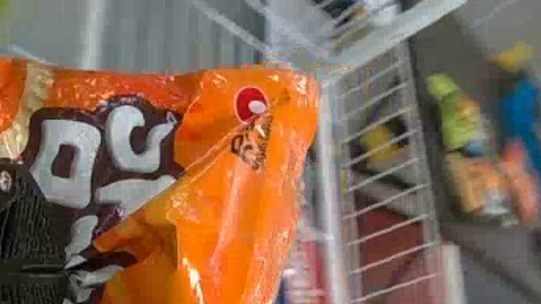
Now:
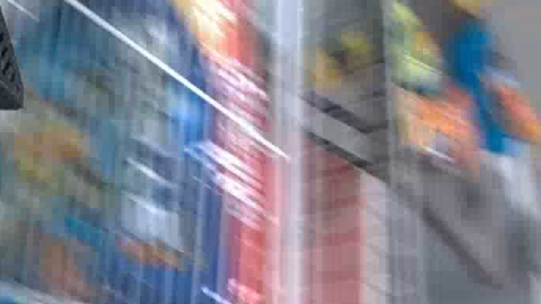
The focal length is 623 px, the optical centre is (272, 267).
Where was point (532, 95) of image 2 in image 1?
out of view
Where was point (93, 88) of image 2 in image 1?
hidden
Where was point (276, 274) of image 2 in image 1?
out of view
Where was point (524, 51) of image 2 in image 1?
out of view
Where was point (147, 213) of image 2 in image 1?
out of view
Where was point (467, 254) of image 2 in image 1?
out of view
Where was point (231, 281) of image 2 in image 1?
out of view
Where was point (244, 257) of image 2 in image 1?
out of view
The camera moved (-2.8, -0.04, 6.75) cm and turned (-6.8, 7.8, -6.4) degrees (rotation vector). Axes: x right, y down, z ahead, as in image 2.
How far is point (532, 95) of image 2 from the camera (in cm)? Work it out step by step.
Match in image 1: out of view, so can't triangulate
Depth ≈ 219.8 cm
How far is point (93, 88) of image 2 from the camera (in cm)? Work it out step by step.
Match in image 1: hidden, so can't triangulate
Depth ≈ 43.4 cm
